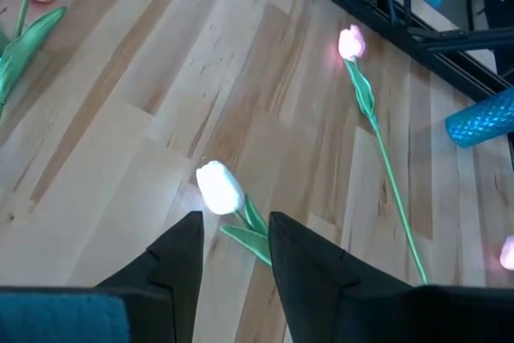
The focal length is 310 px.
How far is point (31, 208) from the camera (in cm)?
22.0
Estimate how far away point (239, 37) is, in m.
0.361
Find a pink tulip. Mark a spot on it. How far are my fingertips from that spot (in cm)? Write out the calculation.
Where the fingertips would meet: at (240, 228), depth ≈ 11.0 cm
Pink tulip: at (352, 46), depth ≈ 40.6 cm
Ahead = object depth − fingertip depth = 40.6 − 11.0 = 29.6 cm
Right of the fingertips ≈ 17.7 cm
Down from the fingertips ≈ -18.9 cm
Total distance = √(ahead² + right² + down²) = √(29.6² + 17.7² + (-18.9)²) = 39.3 cm
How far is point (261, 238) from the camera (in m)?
0.266
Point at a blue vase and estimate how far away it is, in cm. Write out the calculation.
Pixel: (483, 122)
Edges: (477, 103), (493, 137)
Apparent size = √((493 − 477)² + (137 − 103)²) = 38 px
Actual size ≈ 5.4 cm
Depth = focal length × actual size ÷ apparent size = 310 × 5.4 ÷ 38 = 44.1 cm
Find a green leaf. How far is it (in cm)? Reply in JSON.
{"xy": [252, 241], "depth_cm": 26.2}
